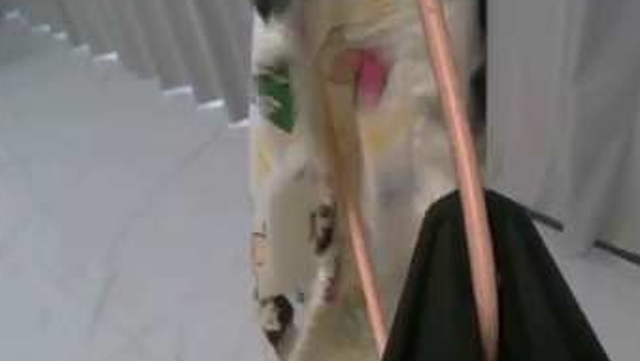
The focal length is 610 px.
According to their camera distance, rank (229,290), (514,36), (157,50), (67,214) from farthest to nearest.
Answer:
(157,50)
(67,214)
(229,290)
(514,36)

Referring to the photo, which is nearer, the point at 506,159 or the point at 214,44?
the point at 506,159

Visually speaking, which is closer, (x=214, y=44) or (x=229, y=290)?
(x=229, y=290)

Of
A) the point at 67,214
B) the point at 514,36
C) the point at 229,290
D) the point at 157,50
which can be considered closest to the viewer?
the point at 514,36

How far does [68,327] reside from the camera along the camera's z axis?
1.623 m

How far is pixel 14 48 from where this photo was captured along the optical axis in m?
3.069

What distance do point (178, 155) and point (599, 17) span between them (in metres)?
1.424

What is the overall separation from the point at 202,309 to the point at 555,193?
3.124 ft

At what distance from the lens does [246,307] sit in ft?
5.154

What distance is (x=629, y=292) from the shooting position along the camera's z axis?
1382mm

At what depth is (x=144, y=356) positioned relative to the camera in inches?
59.42

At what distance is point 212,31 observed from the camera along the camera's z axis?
204.5cm

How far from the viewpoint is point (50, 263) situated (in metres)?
1.838

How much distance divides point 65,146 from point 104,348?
3.269ft

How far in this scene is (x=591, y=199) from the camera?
55.82 inches

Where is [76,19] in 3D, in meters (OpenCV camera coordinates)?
(-1.012, -0.672, 2.840)

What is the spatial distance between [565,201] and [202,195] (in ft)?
3.559

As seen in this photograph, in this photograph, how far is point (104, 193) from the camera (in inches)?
81.05

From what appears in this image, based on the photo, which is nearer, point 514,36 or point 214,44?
point 514,36

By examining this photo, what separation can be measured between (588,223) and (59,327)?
1.350 metres

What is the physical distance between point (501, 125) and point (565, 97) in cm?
27.0

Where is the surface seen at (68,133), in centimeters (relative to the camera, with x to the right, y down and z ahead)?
(-88.6, -16.3, 238.4)

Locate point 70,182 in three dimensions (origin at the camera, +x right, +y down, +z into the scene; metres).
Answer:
(-0.794, 0.012, 2.139)
